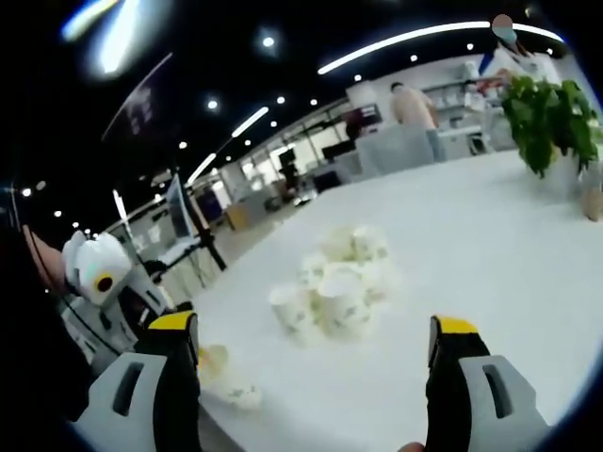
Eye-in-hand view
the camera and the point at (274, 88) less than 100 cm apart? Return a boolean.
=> false
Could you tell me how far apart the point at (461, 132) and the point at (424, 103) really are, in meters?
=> roughly 0.717 m
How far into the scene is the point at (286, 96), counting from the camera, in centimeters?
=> The camera is 393.1 cm from the point at (286, 96).
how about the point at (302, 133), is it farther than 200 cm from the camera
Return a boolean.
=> true
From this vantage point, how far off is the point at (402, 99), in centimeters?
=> It's 179.2 cm away.
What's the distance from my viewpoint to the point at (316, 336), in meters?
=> Roughly 0.248 m.
